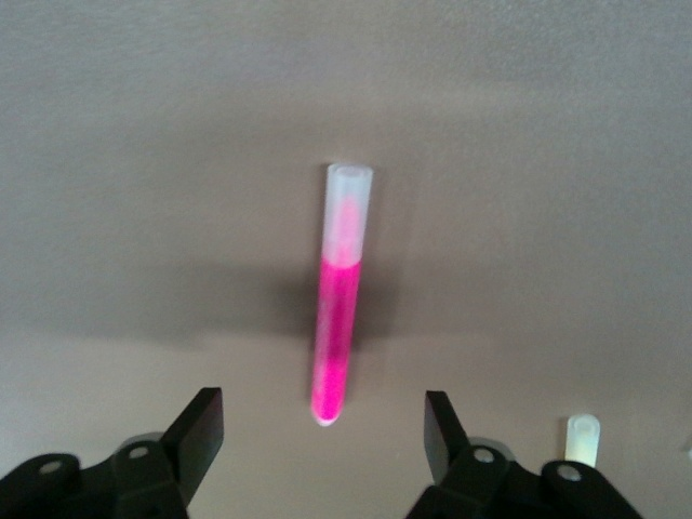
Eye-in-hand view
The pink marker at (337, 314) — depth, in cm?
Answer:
17.6 centimeters
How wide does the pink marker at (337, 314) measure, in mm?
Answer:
17 millimeters
